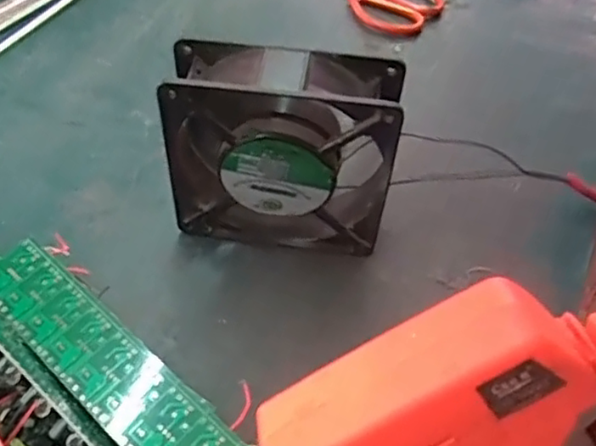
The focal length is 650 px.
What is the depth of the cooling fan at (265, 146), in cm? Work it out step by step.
Edge pixels: (161, 119), (404, 119)
Real size ~ 13.5 cm
Size in the image = 404 - 161 = 243 px
Distance = focal length * real size / size in the image = 650 * 13.5 / 243 = 36.1 cm
